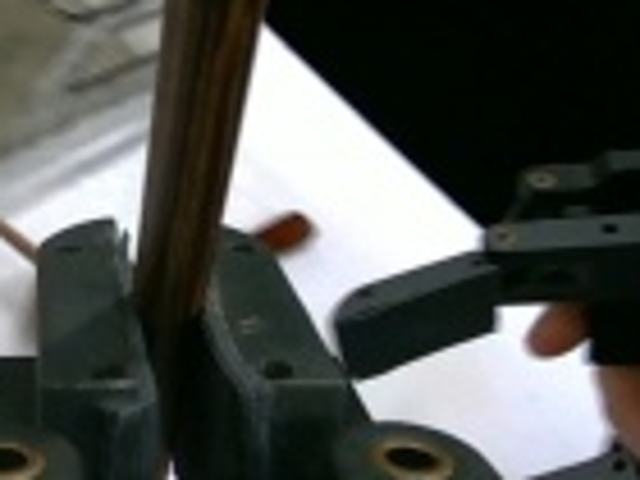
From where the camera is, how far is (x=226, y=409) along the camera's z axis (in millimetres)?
81

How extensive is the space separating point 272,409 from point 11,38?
0.264 meters

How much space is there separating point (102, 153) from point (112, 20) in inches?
3.27

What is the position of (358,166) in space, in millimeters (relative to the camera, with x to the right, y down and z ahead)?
(18, -38, 537)

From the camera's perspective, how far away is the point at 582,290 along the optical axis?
0.835 ft

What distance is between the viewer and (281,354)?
8.3cm

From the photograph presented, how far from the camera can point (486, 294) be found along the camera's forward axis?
25.1 centimetres

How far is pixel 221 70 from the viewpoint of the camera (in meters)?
0.071

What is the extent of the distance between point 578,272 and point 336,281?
8.13 inches

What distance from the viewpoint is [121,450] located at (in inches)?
2.96

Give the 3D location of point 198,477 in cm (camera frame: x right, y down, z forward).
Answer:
(-1.1, 2.1, 8.9)

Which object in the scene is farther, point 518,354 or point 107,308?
point 518,354

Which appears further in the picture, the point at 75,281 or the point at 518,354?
the point at 518,354

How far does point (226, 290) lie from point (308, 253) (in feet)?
1.171

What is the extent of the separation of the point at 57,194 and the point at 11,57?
0.068 m

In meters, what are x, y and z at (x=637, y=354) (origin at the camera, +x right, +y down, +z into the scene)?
(0.079, 0.030, 0.287)

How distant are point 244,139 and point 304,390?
40.8 cm

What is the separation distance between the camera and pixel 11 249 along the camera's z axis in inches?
13.00

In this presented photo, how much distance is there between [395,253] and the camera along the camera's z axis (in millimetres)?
501

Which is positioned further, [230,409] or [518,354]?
[518,354]

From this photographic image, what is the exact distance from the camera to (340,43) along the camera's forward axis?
1120 mm
